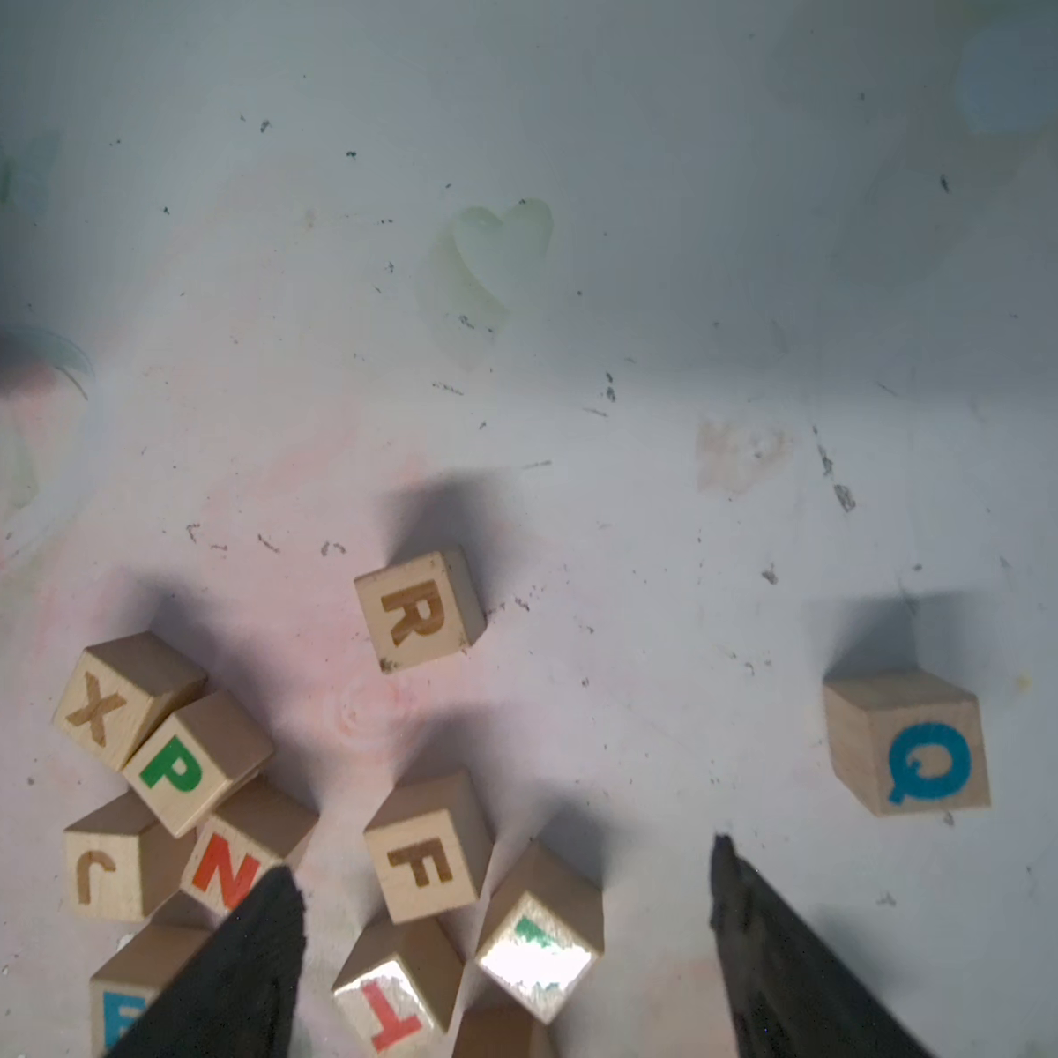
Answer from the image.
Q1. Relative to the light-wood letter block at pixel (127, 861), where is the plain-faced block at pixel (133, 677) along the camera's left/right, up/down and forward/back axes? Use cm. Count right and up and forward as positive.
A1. 0.3, 5.9, -0.2

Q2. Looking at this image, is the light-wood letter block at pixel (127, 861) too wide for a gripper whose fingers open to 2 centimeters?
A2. Yes.

